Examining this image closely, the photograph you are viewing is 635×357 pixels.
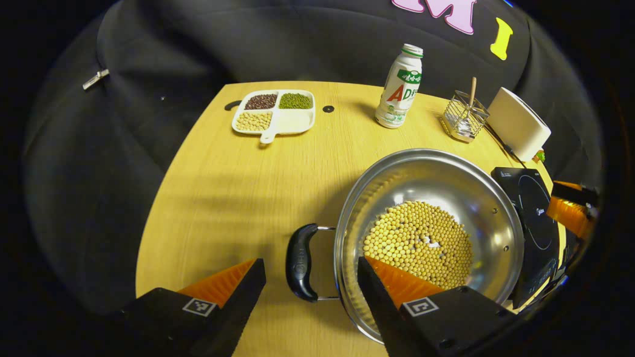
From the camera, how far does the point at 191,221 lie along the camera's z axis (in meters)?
0.229

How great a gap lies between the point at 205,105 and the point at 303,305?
26.80 inches

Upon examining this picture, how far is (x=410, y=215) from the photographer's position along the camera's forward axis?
0.831 ft

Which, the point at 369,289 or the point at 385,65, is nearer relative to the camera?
the point at 369,289

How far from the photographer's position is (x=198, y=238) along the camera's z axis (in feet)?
0.706

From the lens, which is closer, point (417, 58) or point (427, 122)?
point (417, 58)

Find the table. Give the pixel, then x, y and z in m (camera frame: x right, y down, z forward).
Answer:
[224,193], at (-0.137, 0.027, 0.262)

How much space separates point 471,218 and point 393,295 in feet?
0.833

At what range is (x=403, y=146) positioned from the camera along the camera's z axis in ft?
1.139

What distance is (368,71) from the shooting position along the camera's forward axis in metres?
0.507

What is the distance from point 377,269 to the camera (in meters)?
0.125

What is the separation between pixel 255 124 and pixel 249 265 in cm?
29.0

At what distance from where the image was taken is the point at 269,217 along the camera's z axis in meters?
0.246

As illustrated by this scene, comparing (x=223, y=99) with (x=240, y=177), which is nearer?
(x=240, y=177)

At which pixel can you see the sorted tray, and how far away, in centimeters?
(275, 112), 35.5 centimeters

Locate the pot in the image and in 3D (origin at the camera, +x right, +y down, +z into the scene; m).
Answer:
(427,237), at (0.157, 0.095, 0.234)

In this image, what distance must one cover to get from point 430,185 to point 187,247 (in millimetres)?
364

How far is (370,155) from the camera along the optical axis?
1.070ft

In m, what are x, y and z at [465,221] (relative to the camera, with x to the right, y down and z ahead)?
(0.240, 0.080, 0.241)

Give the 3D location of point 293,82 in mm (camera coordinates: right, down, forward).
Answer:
(-66, -313, 496)
